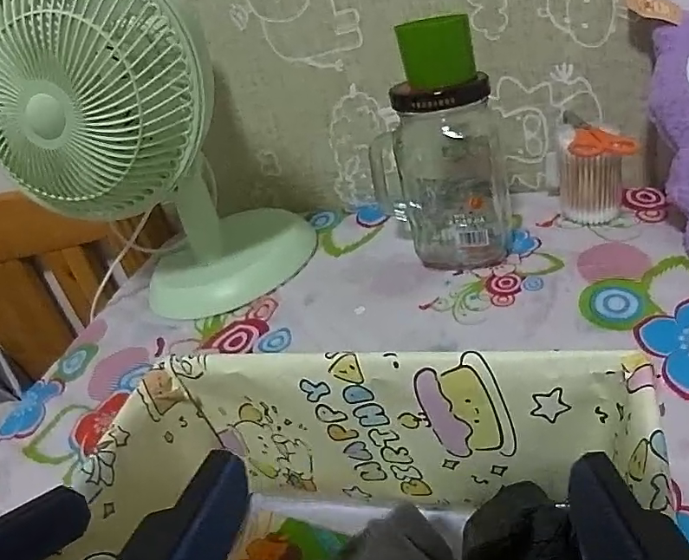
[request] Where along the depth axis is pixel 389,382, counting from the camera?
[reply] Approx. 186 mm.
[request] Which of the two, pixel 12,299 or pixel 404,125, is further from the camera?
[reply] Pixel 12,299.
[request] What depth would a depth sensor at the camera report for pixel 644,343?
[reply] Approx. 282 mm.
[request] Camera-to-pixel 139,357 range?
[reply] Approx. 419 mm.
